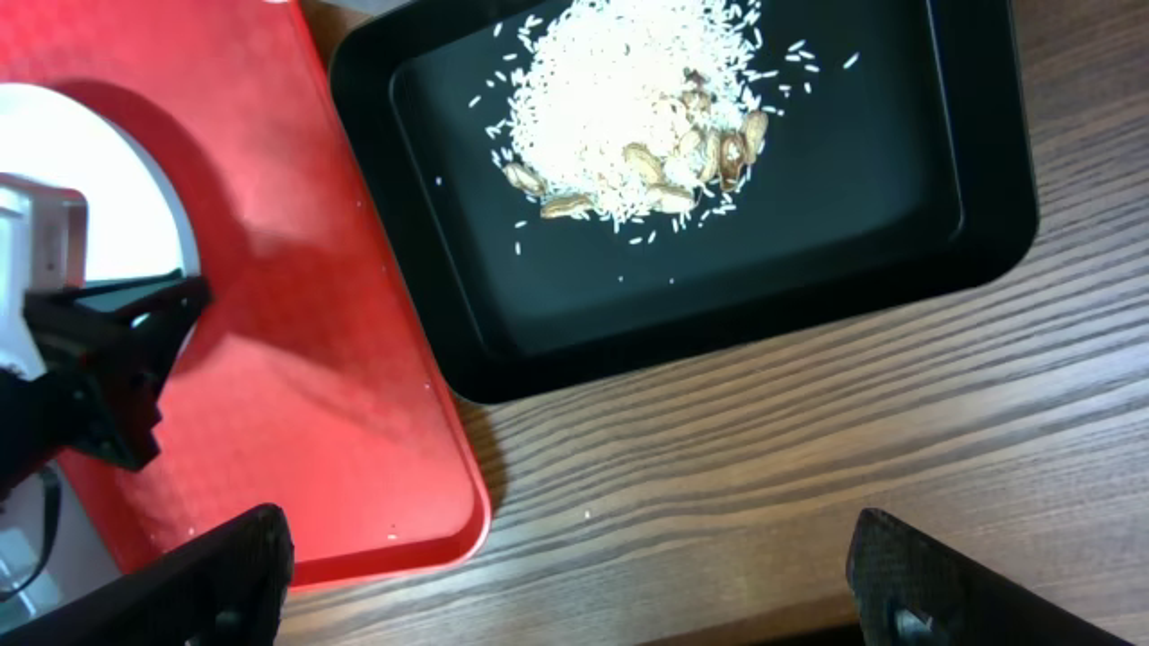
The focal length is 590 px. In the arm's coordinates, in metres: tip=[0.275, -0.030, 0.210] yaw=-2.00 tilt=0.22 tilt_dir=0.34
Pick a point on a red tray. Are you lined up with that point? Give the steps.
Red tray: at (313, 427)
Going straight down, the gripper lands at: (635, 277)
Gap right in the image ≈ -0.201 m
Gap up in the image ≈ -0.105 m
Image right, in the arm's axes = (cos(yaw), sin(yaw)) = (cos(-2.00), sin(-2.00)) = (-0.416, -0.909)
Image up, in the arm's axes = (-sin(yaw), cos(yaw)) = (0.909, -0.416)
Move = gap right * image right + gap up * image up = -0.201 * (-0.416, -0.909) + (-0.105) * (0.909, -0.416) = (-0.012, 0.226) m
Goal = tip + move = (0.275, -0.030) + (-0.012, 0.226) = (0.263, 0.196) m
Length of the move = sqrt((-0.012)^2 + 0.226^2) = 0.226 m
Lined up (within 0.02 m)? 0.226 >= 0.02, so no
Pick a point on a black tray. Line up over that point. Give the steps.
Black tray: at (884, 218)
Going straight down, the gripper lands at: (635, 277)
Gap right in the image ≈ 0.116 m
Gap up in the image ≈ 0.033 m
Image right, in the arm's axes = (cos(yaw), sin(yaw)) = (cos(-2.00), sin(-2.00)) = (-0.416, -0.909)
Image up, in the arm's axes = (-sin(yaw), cos(yaw)) = (0.909, -0.416)
Move = gap right * image right + gap up * image up = 0.116 * (-0.416, -0.909) + 0.033 * (0.909, -0.416) = (-0.018, -0.119) m
Goal = tip + move = (0.275, -0.030) + (-0.018, -0.119) = (0.257, -0.149) m
Length of the move = sqrt((-0.018)^2 + (-0.119)^2) = 0.120 m
Lined up already (within 0.02 m)? 0.120 >= 0.02, so no
